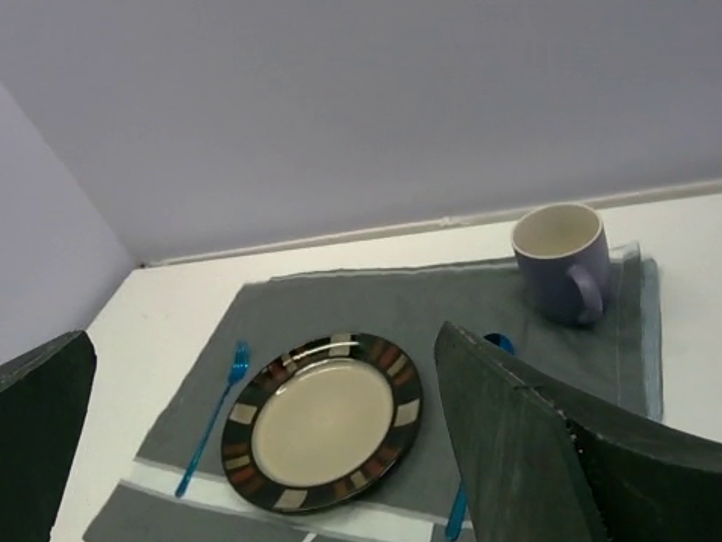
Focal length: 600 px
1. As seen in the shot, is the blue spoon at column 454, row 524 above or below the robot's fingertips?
The blue spoon at column 454, row 524 appears below the robot's fingertips in the shot.
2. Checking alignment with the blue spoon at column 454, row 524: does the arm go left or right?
I'd say right.
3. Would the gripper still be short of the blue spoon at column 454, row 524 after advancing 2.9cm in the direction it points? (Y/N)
Y
